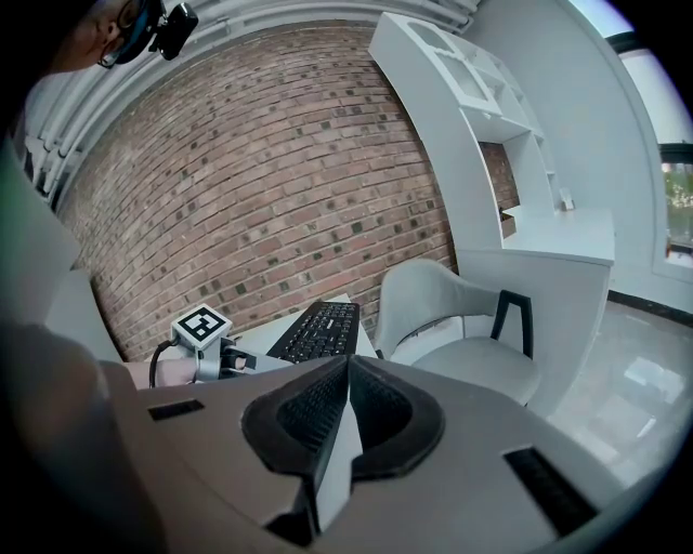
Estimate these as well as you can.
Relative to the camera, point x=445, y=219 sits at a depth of seventy-three centimetres.
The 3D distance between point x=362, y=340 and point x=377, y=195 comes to fifty-eight centimetres.
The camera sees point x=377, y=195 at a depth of sixty-five centimetres.
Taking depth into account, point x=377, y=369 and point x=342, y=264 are sixty centimetres apart.
